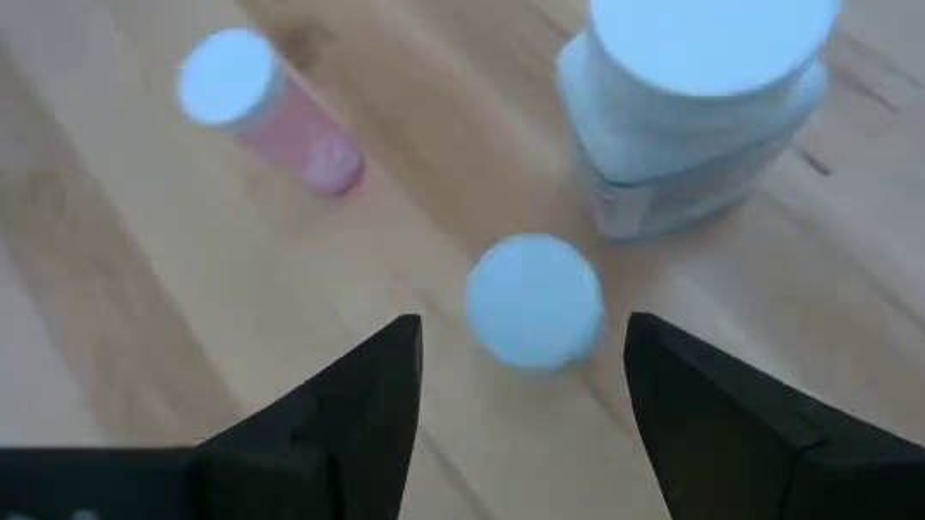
Prompt: how wide would u say the small white-capped vial near [532, 302] is
Response: 27 millimetres.

Prompt: Need the farther of the wide white bottle and the pink vial near [270, 112] from the camera.
Response: The pink vial.

Prompt: Looking at this photo, what's the depth of the small white-capped vial near [532, 302]?
Response: 109 millimetres.

